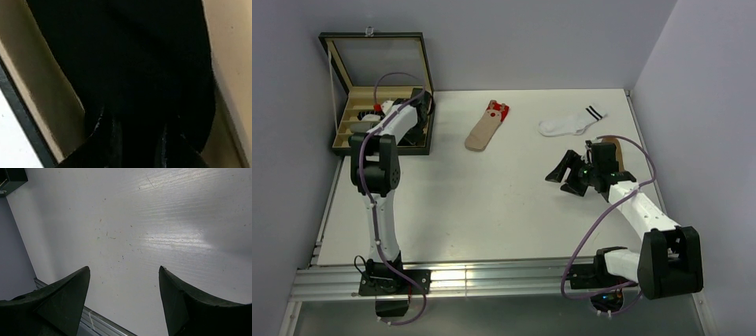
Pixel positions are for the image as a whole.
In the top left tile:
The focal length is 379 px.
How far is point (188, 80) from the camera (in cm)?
13.3
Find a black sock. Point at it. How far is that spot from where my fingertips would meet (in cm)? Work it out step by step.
Where the fingertips would meet: pixel (148, 115), depth ~ 14.9 cm
Black sock: pixel (117, 29), depth ~ 13.0 cm
Forward = object depth - fingertip depth = 13.0 - 14.9 = -1.9 cm
Right of the fingertips ~ -1.0 cm
Down from the fingertips ~ -3.2 cm
Straight-line distance = sqrt(forward**2 + right**2 + down**2) = sqrt((-1.9)**2 + (-1.0)**2 + (-3.2)**2) = 3.9 cm
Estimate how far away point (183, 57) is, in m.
0.133
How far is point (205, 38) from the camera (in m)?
0.137
